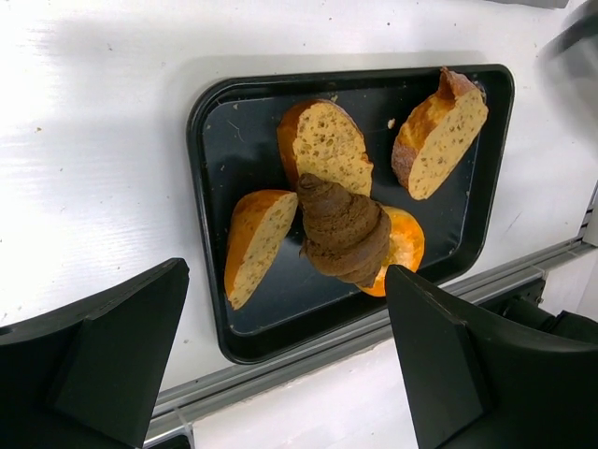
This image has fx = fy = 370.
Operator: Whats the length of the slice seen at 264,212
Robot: 9.5 cm.
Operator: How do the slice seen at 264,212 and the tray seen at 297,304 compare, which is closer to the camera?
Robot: The slice.
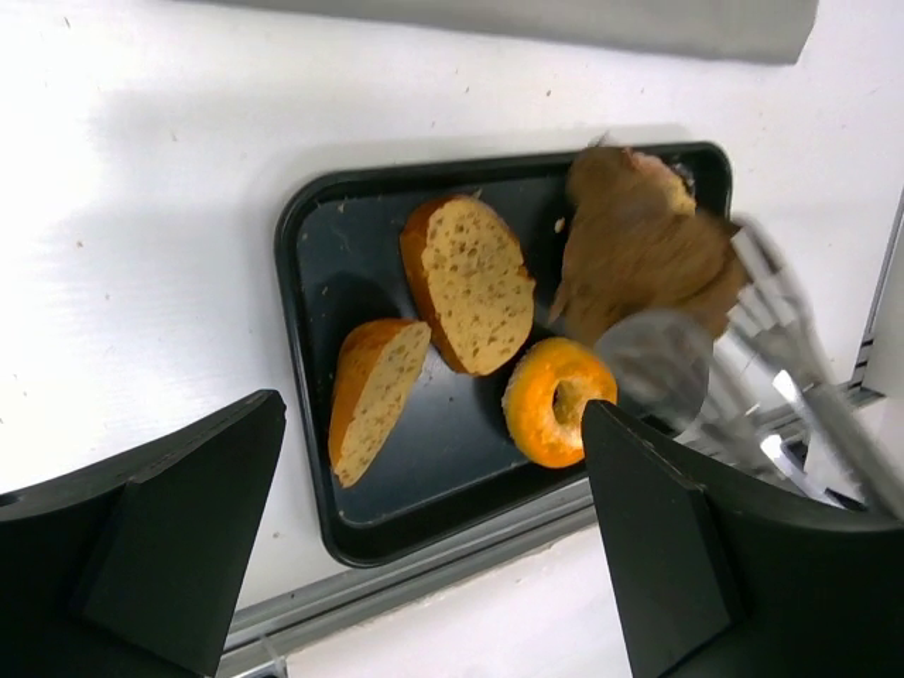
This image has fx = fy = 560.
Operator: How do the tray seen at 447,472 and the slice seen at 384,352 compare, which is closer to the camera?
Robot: The slice.
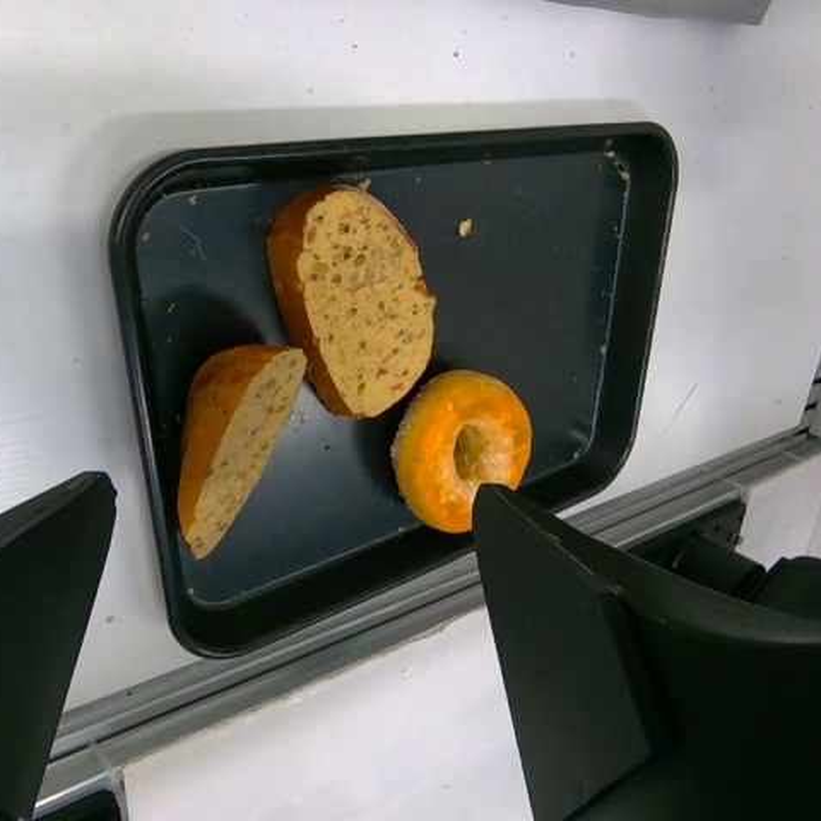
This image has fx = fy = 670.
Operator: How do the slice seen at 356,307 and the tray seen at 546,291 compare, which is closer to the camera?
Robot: The slice.
